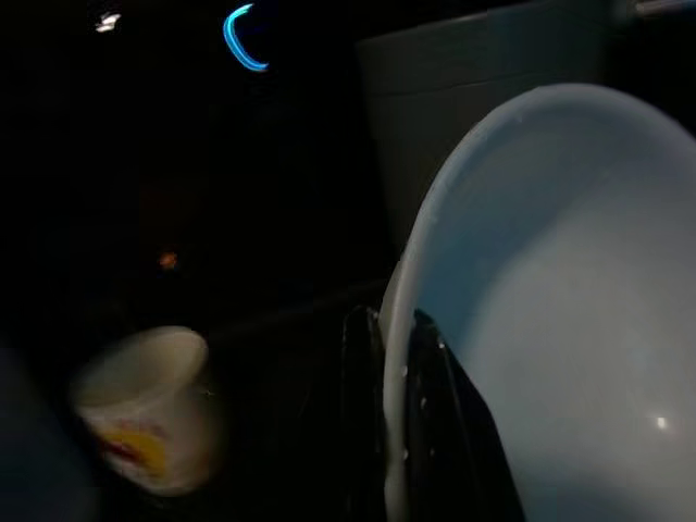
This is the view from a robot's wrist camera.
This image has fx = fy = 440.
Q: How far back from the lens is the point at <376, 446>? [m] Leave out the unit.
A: 0.067
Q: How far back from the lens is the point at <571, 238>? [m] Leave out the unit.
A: 0.137
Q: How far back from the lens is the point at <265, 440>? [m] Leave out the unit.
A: 0.316
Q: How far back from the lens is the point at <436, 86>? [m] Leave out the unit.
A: 0.199
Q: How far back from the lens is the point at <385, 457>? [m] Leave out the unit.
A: 0.069
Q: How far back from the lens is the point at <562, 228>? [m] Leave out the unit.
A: 0.135
